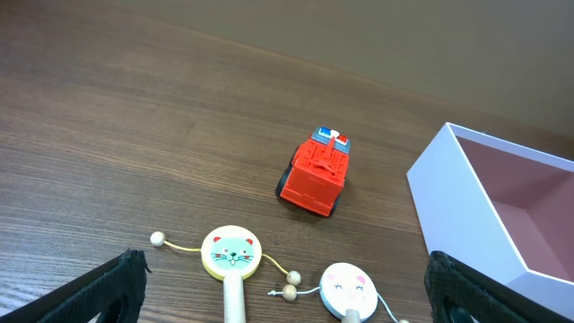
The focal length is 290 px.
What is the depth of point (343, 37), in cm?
56.2
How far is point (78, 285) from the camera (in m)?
0.068
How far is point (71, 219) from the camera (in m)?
0.237
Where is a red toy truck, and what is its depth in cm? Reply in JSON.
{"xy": [309, 187], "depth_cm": 26.3}
